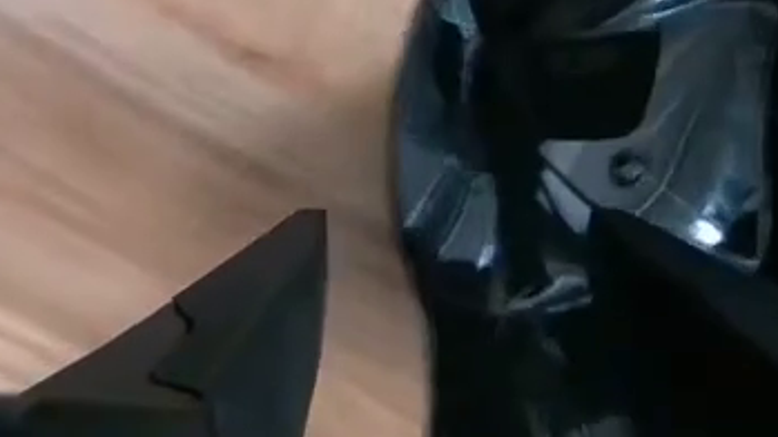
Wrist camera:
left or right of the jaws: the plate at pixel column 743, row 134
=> Right
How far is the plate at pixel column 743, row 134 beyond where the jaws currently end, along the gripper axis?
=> 16 millimeters
